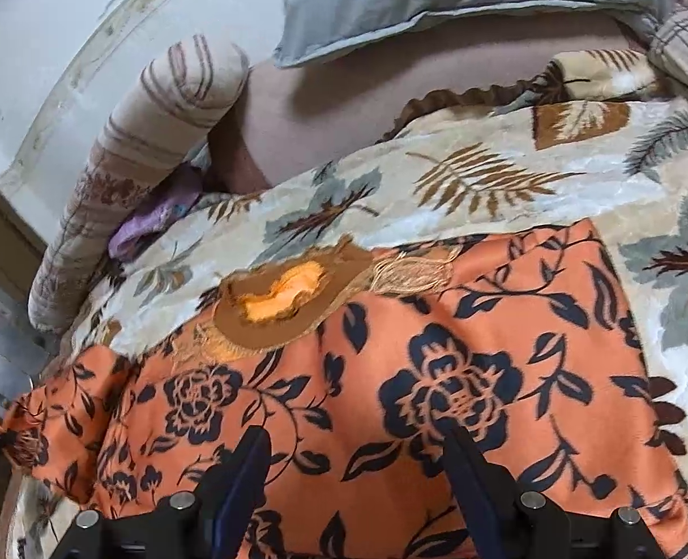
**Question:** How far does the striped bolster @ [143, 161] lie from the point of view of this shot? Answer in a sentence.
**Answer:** The striped bolster @ [143, 161] sits 0.432 m from the camera.

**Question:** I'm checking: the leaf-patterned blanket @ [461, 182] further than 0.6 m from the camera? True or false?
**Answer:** False

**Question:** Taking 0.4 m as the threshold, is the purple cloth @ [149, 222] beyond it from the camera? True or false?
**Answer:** True

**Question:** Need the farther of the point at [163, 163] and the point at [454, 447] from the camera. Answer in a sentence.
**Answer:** Checking the point at [163, 163] against the point at [454, 447], the farther from the camera turns out to be the point at [163, 163].

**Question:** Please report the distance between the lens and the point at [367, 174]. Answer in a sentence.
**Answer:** The point at [367, 174] has a depth from the camera of 0.404 m.

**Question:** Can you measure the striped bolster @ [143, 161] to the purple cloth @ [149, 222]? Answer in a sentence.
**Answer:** The direct distance between the striped bolster @ [143, 161] and the purple cloth @ [149, 222] works out to 0.129 m.

